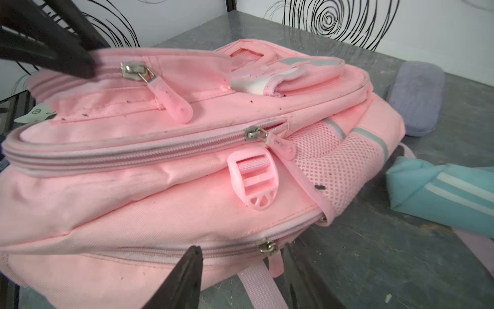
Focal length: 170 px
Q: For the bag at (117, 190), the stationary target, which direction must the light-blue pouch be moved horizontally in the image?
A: left
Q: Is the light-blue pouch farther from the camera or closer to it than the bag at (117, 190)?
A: farther
